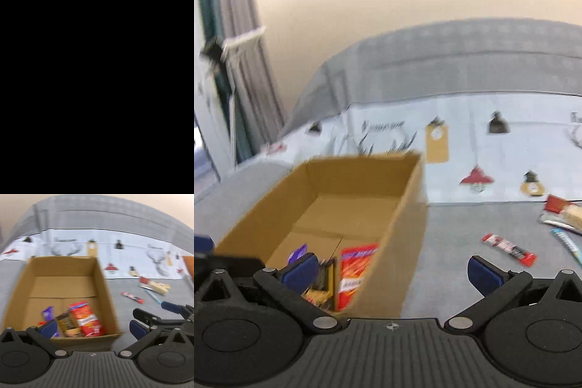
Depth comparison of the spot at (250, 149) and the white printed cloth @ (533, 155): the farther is the spot at (250, 149).
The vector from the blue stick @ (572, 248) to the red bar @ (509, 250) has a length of 5 inches.
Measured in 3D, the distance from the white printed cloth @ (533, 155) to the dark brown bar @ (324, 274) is 21 inches.
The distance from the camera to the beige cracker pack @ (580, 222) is 12 inches.
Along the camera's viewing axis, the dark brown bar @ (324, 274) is 13 inches out.
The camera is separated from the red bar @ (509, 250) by 13 inches.
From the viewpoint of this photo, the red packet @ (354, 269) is 13 inches away.
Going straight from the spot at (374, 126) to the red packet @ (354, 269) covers 18 inches.
